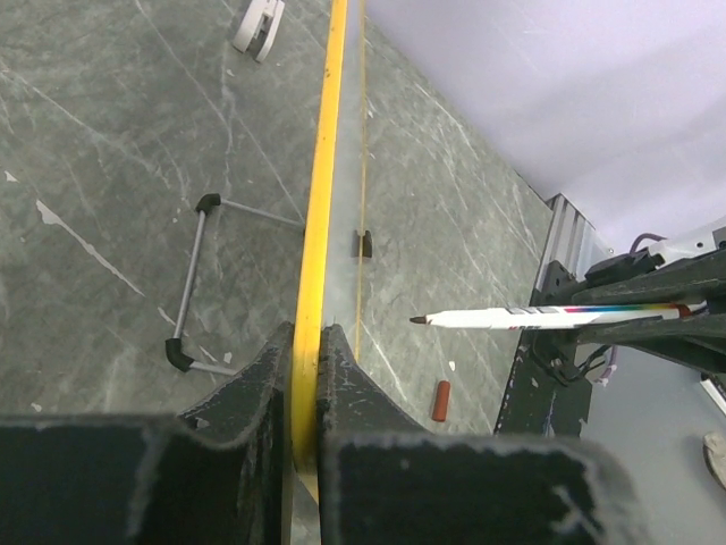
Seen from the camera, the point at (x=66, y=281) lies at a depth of 0.319 metres.
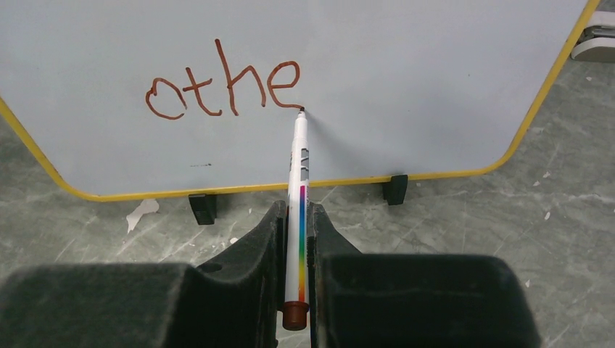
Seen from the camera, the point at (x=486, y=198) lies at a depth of 0.292 metres.
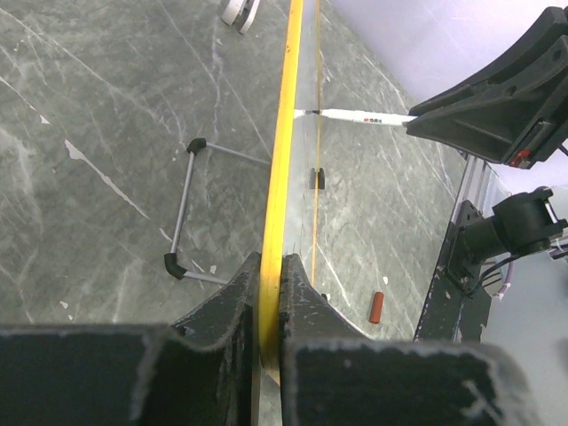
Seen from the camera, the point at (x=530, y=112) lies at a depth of 0.268 metres.
